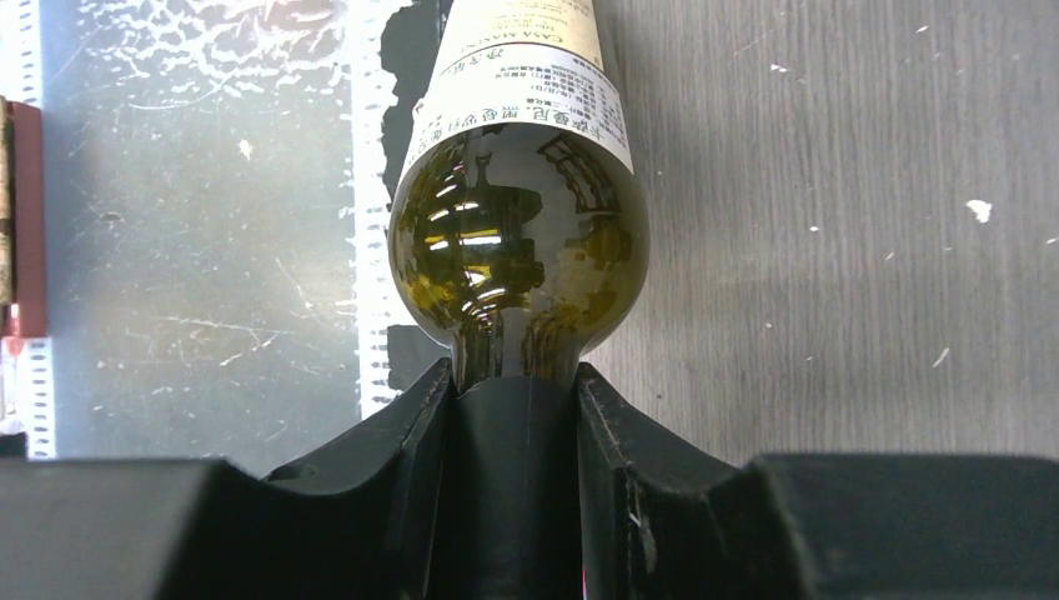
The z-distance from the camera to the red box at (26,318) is 454mm.
